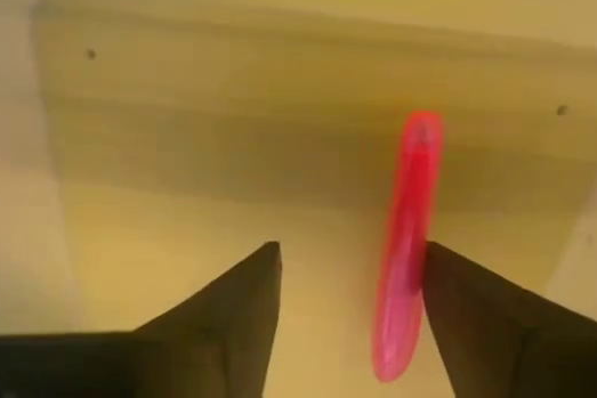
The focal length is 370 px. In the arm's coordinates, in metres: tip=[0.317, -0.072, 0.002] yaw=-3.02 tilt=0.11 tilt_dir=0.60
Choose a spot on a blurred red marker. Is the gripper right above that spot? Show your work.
Blurred red marker: at (403, 250)
Going straight down, the gripper lands at: (353, 235)
Error right in the image ≈ 0.016 m
Error up in the image ≈ -0.001 m
Image right, in the arm's axes = (cos(yaw), sin(yaw)) = (cos(-3.02), sin(-3.02)) = (-0.993, -0.121)
Image up, in the arm's axes = (-sin(yaw), cos(yaw)) = (0.121, -0.993)
Move = error right * image right + error up * image up = 0.016 * (-0.993, -0.121) + (-0.001) * (0.121, -0.993) = (-0.016, -0.001) m
Target = tip + move = (0.317, -0.072) + (-0.016, -0.001) = (0.301, -0.073) m
Distance to move = sqrt((-0.016)^2 + (-0.001)^2) = 0.016 m
Lined up (within 0.02 m)? 0.016 < 0.02, so yes
